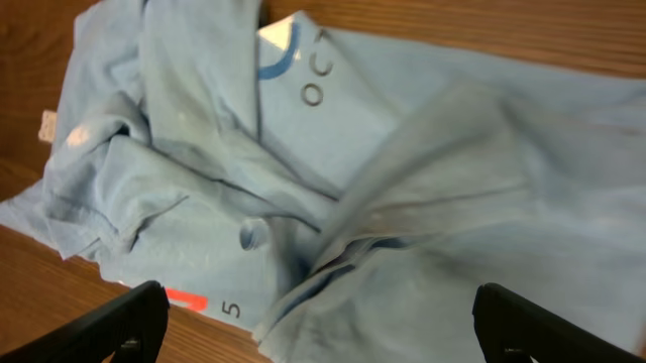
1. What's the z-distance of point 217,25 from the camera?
~22.0 centimetres
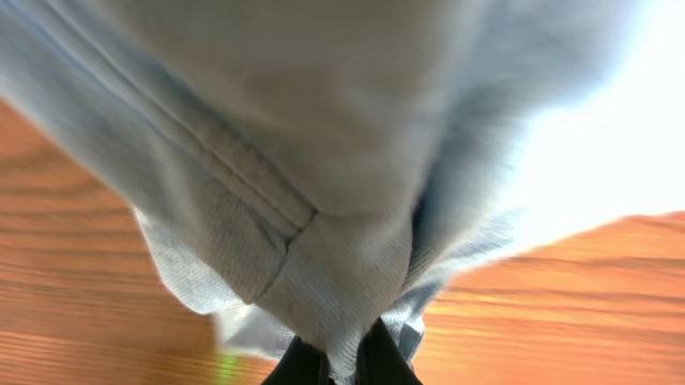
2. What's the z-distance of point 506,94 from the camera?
~6.9 centimetres
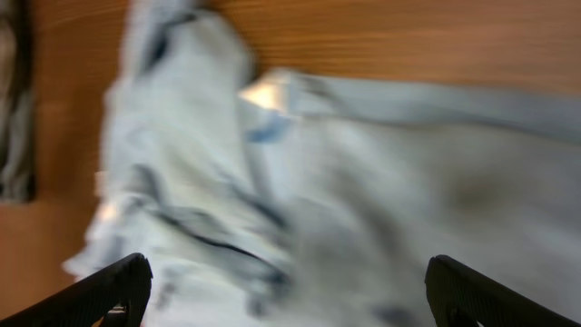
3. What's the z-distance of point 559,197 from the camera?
~12.2 centimetres
